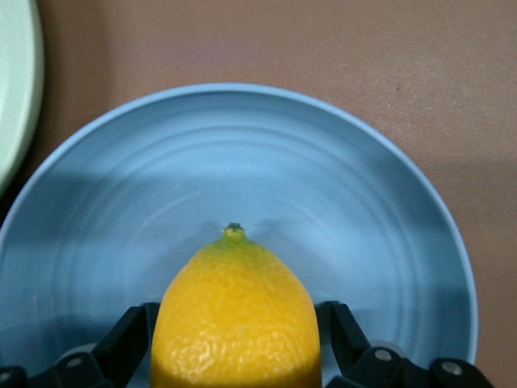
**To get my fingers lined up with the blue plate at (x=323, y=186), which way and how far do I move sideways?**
3.7 cm to the right, roughly.

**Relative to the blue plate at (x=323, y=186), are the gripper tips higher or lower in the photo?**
The gripper tips are lower in the photo.

